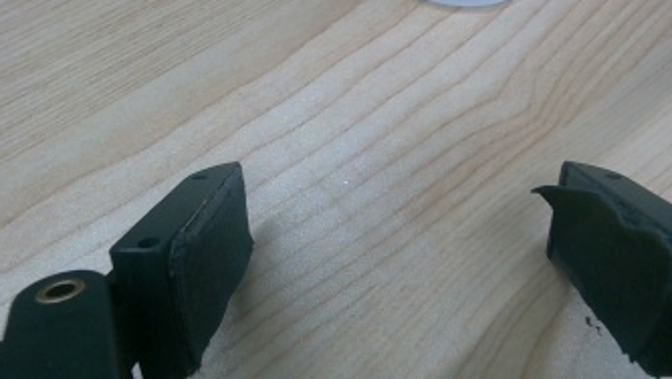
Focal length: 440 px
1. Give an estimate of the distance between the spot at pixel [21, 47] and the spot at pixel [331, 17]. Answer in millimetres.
96 mm
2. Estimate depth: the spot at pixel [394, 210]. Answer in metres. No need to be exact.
0.11 m
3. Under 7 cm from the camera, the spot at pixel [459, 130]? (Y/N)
N
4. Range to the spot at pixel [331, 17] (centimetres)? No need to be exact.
14 cm
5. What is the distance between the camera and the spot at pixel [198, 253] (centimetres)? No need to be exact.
7 cm
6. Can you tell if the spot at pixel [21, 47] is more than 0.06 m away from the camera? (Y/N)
Y
